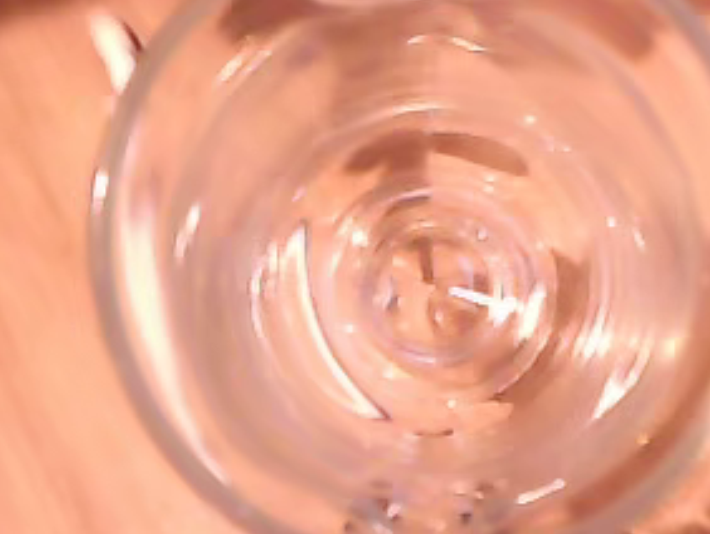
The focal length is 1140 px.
camera-to-spot at (31, 64) distance: 286 millimeters.
the spot at (76, 11) depth: 287 millimeters.
the spot at (76, 11) to the spot at (36, 46) dist: 13 millimeters.
the spot at (66, 376) camera range: 265 millimeters.
viewer distance to the spot at (142, 449): 256 millimeters.
the spot at (36, 46) depth value: 287 millimeters.
